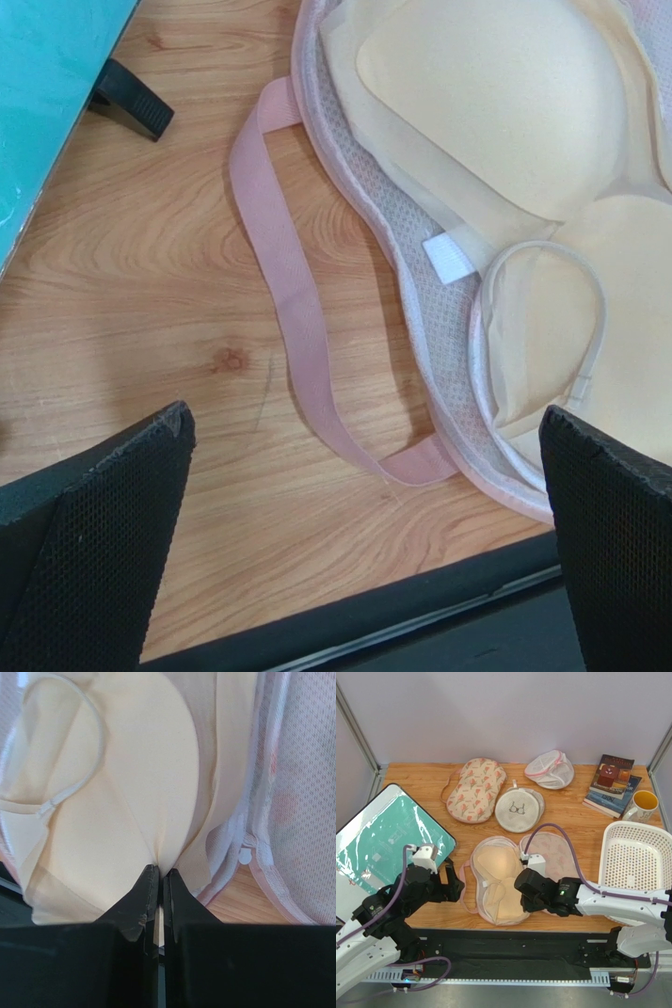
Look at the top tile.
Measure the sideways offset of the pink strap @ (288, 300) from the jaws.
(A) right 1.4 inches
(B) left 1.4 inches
B
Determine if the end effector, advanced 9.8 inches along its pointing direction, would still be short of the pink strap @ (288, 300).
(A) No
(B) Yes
A
